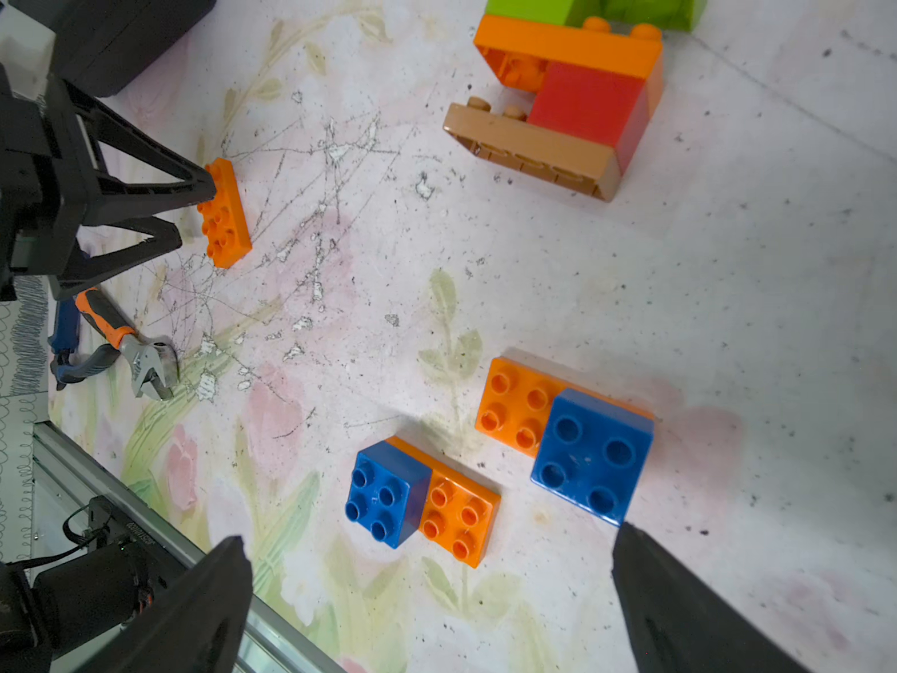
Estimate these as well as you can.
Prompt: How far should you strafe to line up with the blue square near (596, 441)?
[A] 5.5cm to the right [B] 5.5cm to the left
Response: [A]

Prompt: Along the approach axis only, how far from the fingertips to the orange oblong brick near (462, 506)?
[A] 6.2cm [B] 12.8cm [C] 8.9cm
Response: [A]

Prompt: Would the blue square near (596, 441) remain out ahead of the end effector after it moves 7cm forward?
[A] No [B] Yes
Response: [A]

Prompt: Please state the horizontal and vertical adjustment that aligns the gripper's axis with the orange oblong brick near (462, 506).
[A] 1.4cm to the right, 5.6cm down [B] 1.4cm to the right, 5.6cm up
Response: [A]

